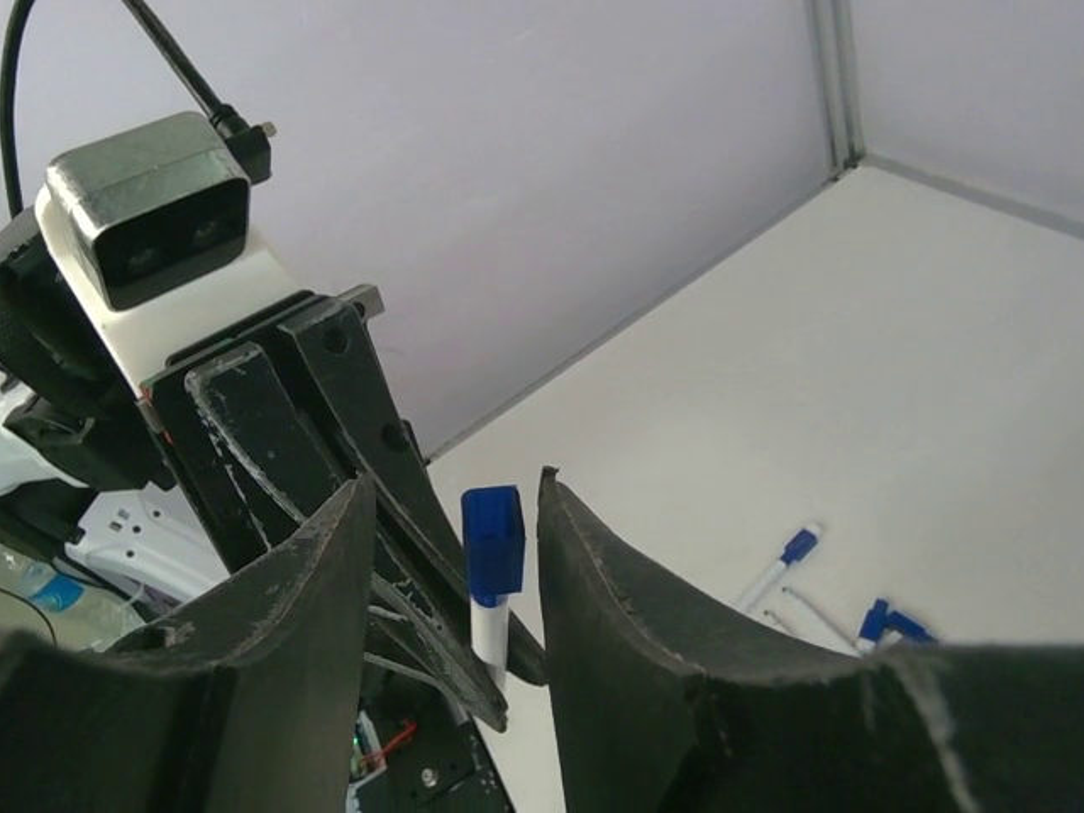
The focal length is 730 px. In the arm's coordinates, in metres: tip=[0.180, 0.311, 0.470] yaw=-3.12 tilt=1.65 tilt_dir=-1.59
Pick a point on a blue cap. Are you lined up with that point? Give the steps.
Blue cap: at (495, 532)
Going straight down, the gripper lands at: (462, 498)
Error right in the image ≈ 0.005 m
Error up in the image ≈ -0.008 m
Image right, in the arm's axes = (cos(yaw), sin(yaw)) = (cos(-3.12), sin(-3.12)) = (-1.000, -0.022)
Image up, in the arm's axes = (-sin(yaw), cos(yaw)) = (0.022, -1.000)
Move = error right × image right + error up × image up = 0.005 × (-1.000, -0.022) + (-0.008) × (0.022, -1.000) = (-0.005, 0.008) m
Target = tip + move = (0.180, 0.311) + (-0.005, 0.008) = (0.175, 0.319) m
Distance to move = √((-0.005)² + 0.008²) = 0.009 m
Lined up (within 0.02 m)? 0.009 < 0.02, so yes
